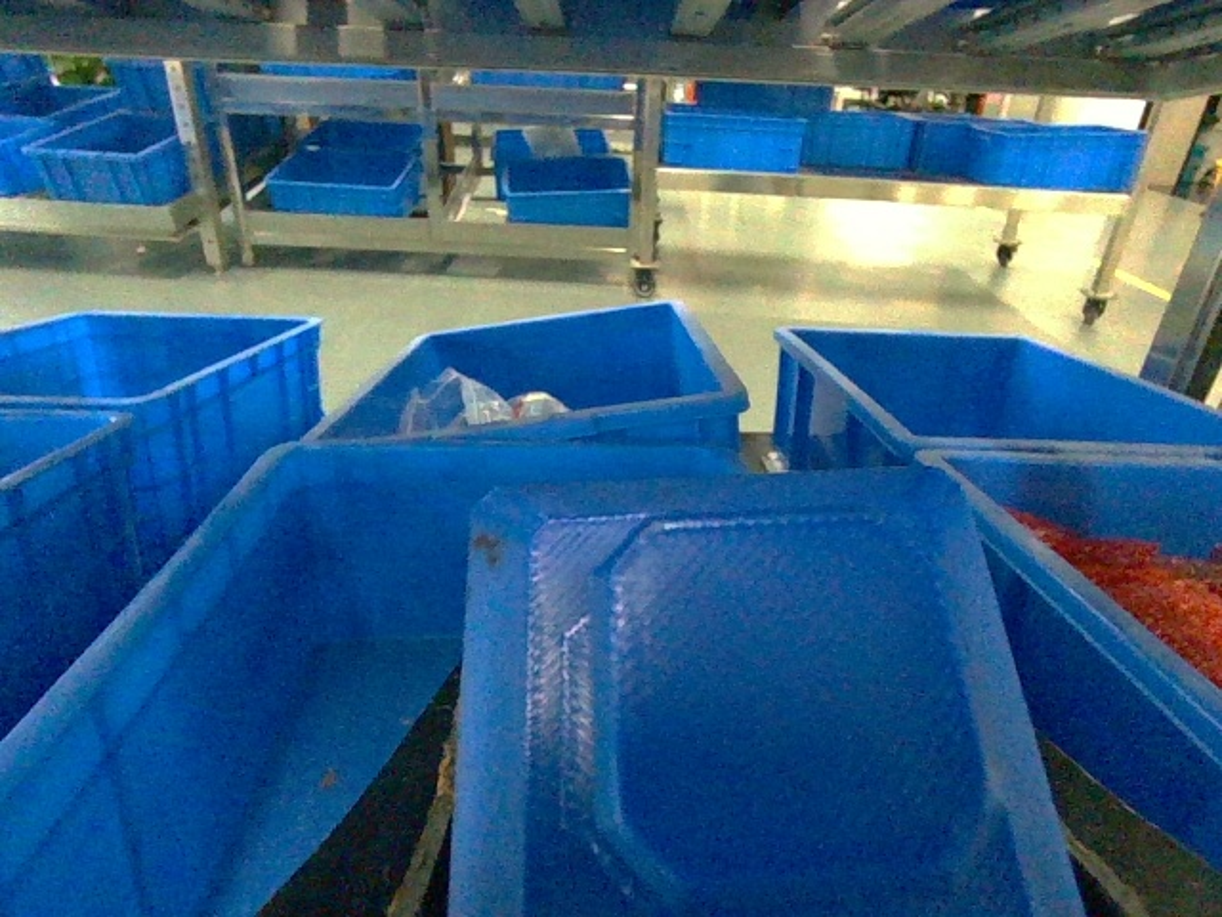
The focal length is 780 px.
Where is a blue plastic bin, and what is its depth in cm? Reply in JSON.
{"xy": [745, 698], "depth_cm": 6.4}
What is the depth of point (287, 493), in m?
0.497
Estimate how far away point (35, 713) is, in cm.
26.1
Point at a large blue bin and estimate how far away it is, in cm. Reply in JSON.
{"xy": [1127, 707], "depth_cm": 33.1}
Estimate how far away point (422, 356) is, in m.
0.942
